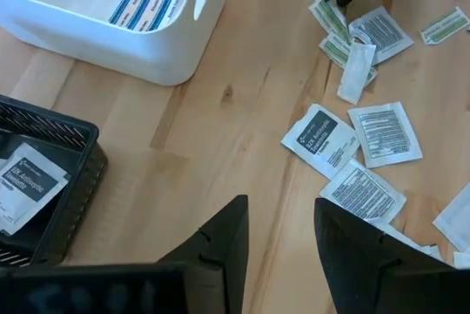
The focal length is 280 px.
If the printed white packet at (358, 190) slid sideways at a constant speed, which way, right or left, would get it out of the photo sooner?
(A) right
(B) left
(A)
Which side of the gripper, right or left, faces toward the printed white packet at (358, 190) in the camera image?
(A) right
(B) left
(A)
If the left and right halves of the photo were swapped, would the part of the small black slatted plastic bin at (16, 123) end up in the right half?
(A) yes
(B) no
(A)
